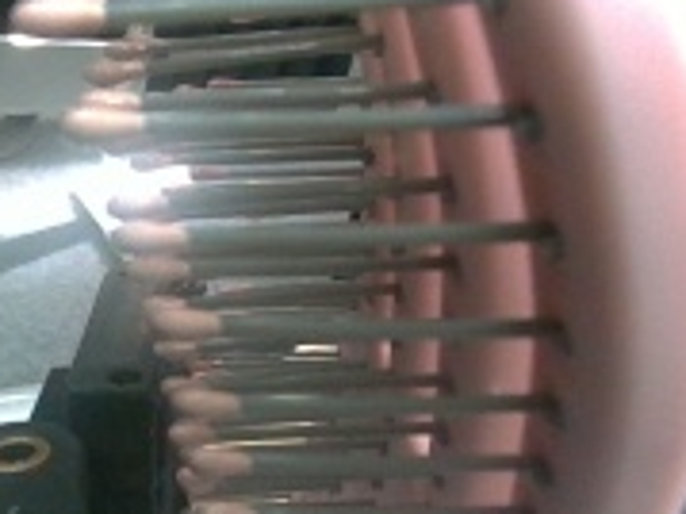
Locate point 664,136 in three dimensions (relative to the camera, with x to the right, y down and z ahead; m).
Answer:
(0.018, -0.007, 0.050)

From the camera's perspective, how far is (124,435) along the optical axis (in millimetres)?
81

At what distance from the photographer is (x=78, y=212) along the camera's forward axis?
1.796 m

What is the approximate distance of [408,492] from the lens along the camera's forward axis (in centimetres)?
6.6

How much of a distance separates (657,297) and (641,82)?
0.042 ft

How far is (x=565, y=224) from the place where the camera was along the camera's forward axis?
53mm

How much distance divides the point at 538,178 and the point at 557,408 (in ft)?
0.053

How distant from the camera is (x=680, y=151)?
0.164 feet

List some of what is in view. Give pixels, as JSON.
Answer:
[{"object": "hairbrush", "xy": [480, 312]}]

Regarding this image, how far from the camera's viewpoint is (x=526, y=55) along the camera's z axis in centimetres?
5.0

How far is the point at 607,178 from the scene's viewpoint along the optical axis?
0.166 feet

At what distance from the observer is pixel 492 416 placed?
2.40 inches

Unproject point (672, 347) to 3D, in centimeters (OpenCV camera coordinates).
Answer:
(2.0, 0.6, 5.4)
